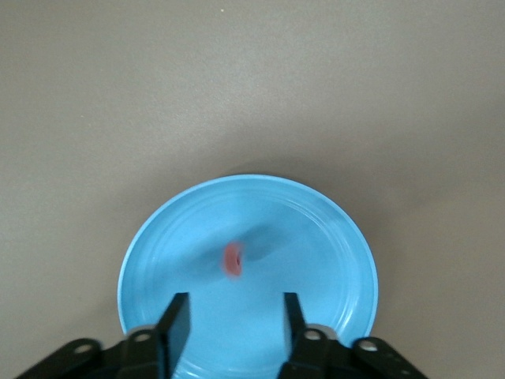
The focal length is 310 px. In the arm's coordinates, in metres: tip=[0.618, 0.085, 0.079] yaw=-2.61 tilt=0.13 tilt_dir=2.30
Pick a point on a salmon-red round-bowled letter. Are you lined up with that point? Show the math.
Salmon-red round-bowled letter: pixel (234, 259)
Spot straight below the gripper: (239, 251)
Offset right in the image: about -0.004 m
Offset up in the image: about -0.006 m
Image right, in the arm's axes = (cos(yaw), sin(yaw)) = (cos(-2.61), sin(-2.61)) = (-0.862, -0.507)
Image up, in the arm's axes = (-sin(yaw), cos(yaw)) = (0.507, -0.862)
Move = offset right * image right + offset up * image up = -0.004 * (-0.862, -0.507) + (-0.006) * (0.507, -0.862) = (0.000, 0.007) m
Target = tip + move = (0.618, 0.085) + (0.000, 0.007) = (0.618, 0.092) m
Distance to move = sqrt(0.000^2 + 0.007^2) = 0.007 m
Lined up (within 0.02 m)? 0.007 < 0.02, so yes
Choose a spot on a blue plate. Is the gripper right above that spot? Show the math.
Blue plate: pixel (316, 245)
Spot straight below the gripper: (239, 251)
Offset right in the image: about 0.061 m
Offset up in the image: about 0.001 m
Image right, in the arm's axes = (cos(yaw), sin(yaw)) = (cos(-2.61), sin(-2.61)) = (-0.862, -0.507)
Image up, in the arm's axes = (-sin(yaw), cos(yaw)) = (0.507, -0.862)
Move = offset right * image right + offset up * image up = 0.061 * (-0.862, -0.507) + 0.001 * (0.507, -0.862) = (-0.052, -0.032) m
Target = tip + move = (0.618, 0.085) + (-0.052, -0.032) = (0.566, 0.053) m
Distance to move = sqrt((-0.052)^2 + (-0.032)^2) = 0.061 m
Lined up (within 0.02 m)? 0.061 >= 0.02, so no
